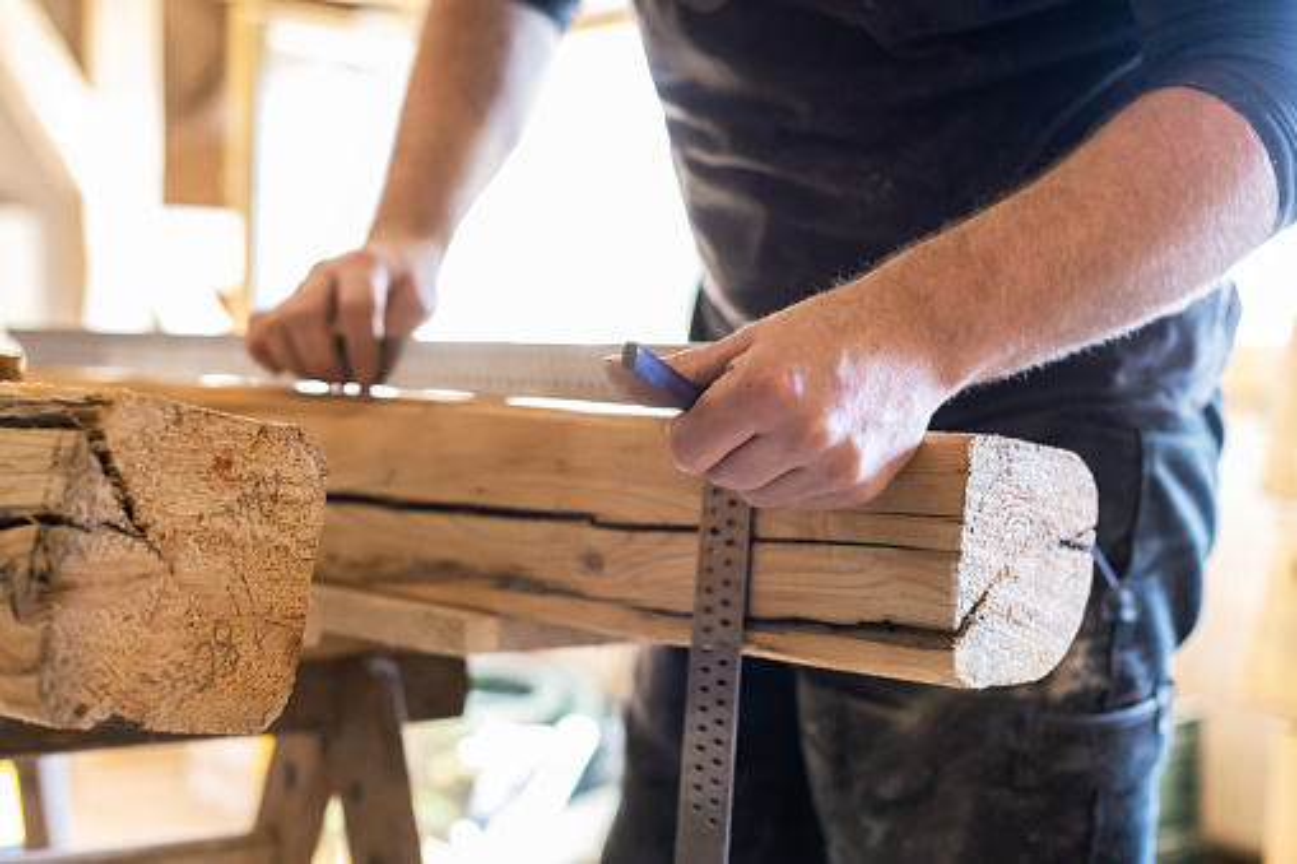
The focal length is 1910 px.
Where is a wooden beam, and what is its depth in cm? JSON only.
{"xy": [635, 536], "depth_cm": 80.6}
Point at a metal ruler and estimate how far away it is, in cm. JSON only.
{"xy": [408, 370], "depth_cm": 97.3}
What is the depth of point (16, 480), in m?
0.612
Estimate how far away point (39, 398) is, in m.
0.619
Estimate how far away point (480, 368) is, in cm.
95.0
